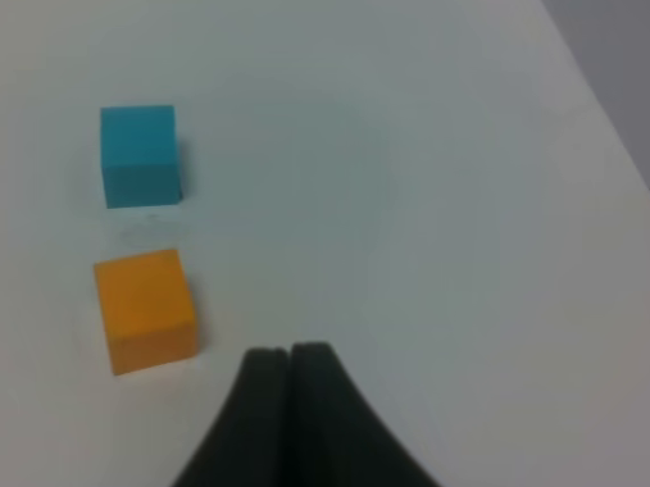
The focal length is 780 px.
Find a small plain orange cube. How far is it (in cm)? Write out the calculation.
Location: (149, 319)
Endpoints: (136, 256), (158, 364)
Apparent span = sqrt((158 - 136)^2 + (364 - 256)^2) = 110 px
Actual span: about 5.4 cm
Depth = focal length * actual span / apparent span = 780 * 5.4 / 110 = 38.3 cm
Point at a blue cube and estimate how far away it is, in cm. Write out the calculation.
Location: (139, 136)
Endpoints: (136, 107), (143, 205)
Apparent span = sqrt((143 - 136)^2 + (205 - 107)^2) = 98 px
Actual span: about 5.5 cm
Depth = focal length * actual span / apparent span = 780 * 5.5 / 98 = 43.8 cm
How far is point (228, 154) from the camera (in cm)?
47.2
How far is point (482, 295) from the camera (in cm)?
42.4
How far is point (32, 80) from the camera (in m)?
0.495
